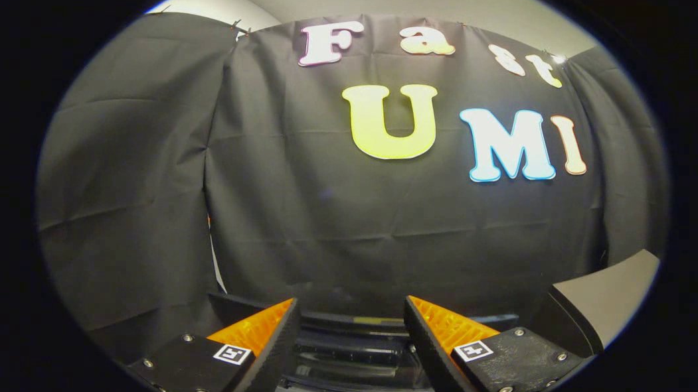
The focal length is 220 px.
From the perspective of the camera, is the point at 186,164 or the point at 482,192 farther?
the point at 482,192

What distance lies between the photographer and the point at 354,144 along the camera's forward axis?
692 mm

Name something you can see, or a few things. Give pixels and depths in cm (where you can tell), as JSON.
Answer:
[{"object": "washing machine", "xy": [356, 367]}, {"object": "creased black cloth wall", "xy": [296, 216], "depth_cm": 67.5}]

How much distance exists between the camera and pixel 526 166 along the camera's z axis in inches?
22.44

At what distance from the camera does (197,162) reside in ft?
1.893

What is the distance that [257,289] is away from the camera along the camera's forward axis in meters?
0.630

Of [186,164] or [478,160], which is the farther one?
[478,160]

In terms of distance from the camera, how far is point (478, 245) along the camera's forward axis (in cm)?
62.4

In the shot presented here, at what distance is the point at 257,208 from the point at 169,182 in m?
0.310

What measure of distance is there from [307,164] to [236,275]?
492 millimetres

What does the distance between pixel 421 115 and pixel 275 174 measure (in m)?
0.532

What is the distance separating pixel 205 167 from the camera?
60.0cm

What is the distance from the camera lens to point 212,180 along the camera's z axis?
603 mm

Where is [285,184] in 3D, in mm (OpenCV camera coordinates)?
(-200, -46, 672)

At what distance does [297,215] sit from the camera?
676 millimetres

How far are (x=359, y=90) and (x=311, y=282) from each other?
77.5 cm

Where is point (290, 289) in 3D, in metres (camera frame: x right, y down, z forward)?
(-0.202, 0.360, 0.656)
